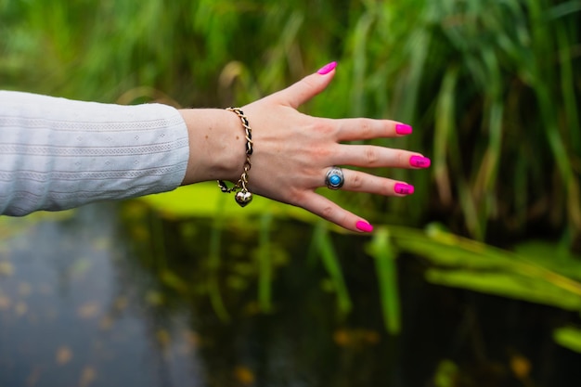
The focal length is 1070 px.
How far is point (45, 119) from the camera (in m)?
0.877
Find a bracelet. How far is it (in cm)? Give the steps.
Location: (243, 179)
Edges: (240, 206), (243, 112)
Apparent span = √((243 − 240)² + (206 − 112)²) = 94 px
Real span ≈ 8.4 cm
Depth = focal length × real span ÷ apparent span = 1070 × 8.4 ÷ 94 = 95.6 cm
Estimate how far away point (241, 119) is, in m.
0.959
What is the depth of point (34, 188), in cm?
87.6
